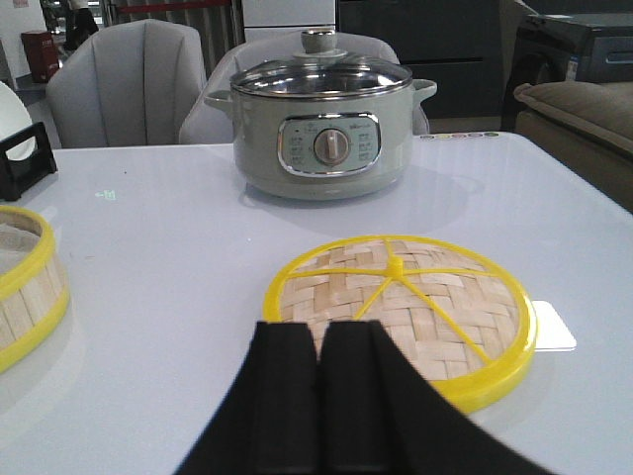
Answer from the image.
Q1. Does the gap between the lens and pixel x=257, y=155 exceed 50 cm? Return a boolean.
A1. True

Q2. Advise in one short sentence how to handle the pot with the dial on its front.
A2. Lift it level with both side handles, once it is unplugged and cool.

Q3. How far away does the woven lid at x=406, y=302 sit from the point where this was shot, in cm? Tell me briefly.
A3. The woven lid at x=406, y=302 sits about 36.9 cm away.

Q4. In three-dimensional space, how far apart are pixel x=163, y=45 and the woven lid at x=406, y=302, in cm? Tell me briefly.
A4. It comes to 131.9 cm.

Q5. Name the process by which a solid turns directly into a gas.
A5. Sublimation

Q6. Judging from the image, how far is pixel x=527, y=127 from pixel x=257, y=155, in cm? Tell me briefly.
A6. ~128.2 cm

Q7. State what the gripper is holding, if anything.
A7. Nothing

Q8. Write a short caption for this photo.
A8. Kitchen items on a white table

